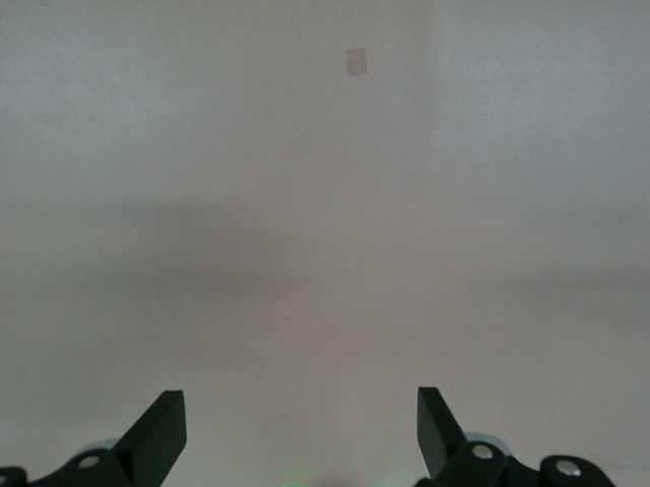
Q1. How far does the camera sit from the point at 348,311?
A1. 54.8 cm

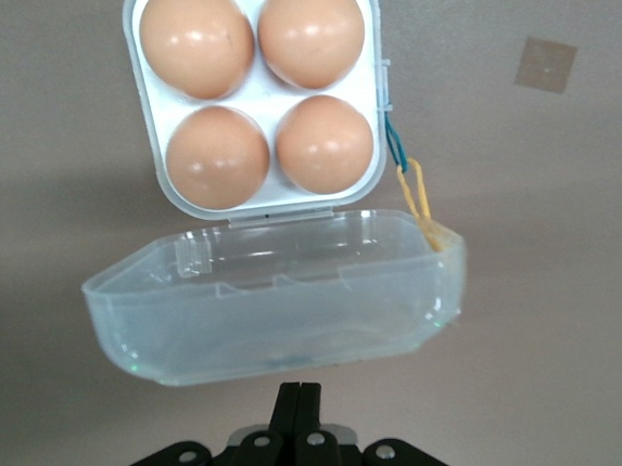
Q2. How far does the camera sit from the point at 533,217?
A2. 24.5 cm

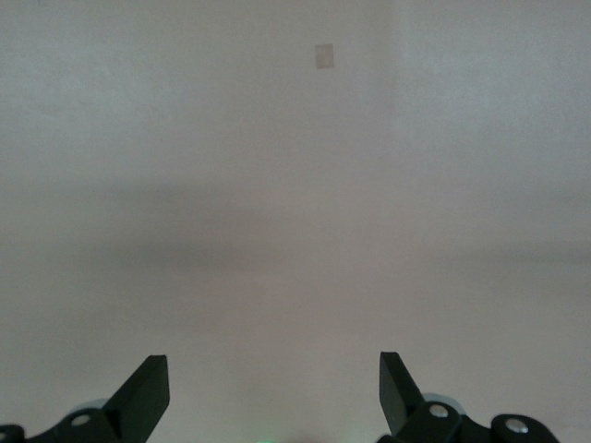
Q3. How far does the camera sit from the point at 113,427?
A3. 10.9 cm

